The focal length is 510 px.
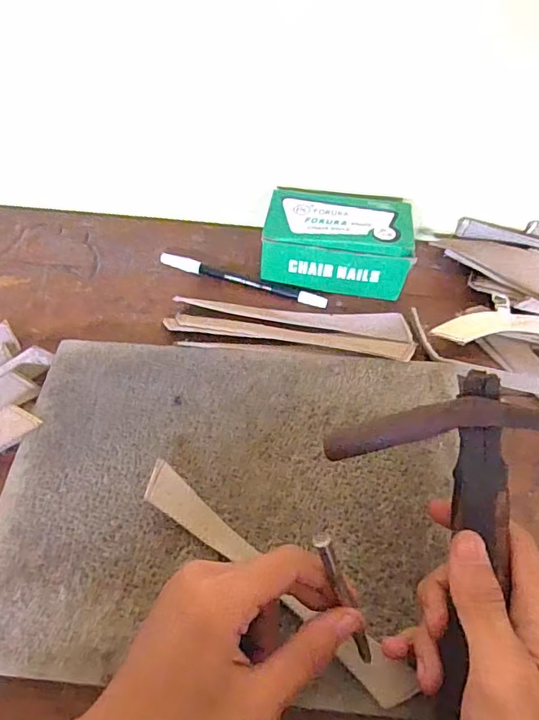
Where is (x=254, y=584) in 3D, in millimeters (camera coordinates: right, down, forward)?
(-7, 98, 223)

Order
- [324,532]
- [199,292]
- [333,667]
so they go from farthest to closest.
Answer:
[199,292] → [324,532] → [333,667]

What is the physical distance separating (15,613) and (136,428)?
0.405ft

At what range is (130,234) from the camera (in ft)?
1.563

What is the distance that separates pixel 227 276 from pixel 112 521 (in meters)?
0.220

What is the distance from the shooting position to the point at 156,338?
400mm

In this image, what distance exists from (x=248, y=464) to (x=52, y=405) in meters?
0.141

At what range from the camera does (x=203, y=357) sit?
0.377 meters

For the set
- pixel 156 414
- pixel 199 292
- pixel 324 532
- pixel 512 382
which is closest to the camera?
pixel 324 532

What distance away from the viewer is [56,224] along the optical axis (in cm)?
48.5

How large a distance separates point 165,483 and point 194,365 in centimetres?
9.5

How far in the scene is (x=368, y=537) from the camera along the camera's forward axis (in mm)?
310

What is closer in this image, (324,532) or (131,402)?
(324,532)

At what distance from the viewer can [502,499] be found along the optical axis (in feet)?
0.783

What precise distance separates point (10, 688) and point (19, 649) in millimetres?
22

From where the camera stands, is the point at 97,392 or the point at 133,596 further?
the point at 97,392

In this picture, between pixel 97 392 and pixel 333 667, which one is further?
pixel 97 392

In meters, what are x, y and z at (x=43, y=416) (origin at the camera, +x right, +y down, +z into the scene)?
(-0.153, 0.038, 0.345)

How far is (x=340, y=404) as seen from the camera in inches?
14.21

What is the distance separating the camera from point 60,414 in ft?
1.141

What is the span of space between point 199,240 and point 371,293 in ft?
0.549

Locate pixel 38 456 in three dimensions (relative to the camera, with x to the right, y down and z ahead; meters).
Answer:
(-0.149, 0.062, 0.331)

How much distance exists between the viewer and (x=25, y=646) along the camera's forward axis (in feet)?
0.889
